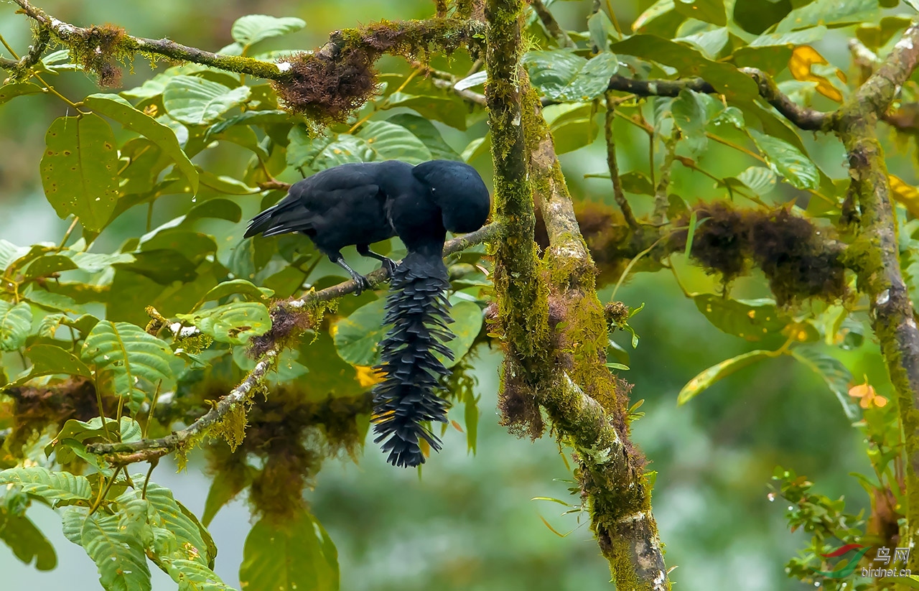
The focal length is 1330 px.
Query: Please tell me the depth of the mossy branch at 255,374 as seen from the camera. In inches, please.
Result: Approximately 60.3 in
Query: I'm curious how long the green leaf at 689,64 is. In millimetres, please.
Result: Approximately 224 mm
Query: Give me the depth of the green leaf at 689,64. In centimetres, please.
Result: Approximately 201.3 cm
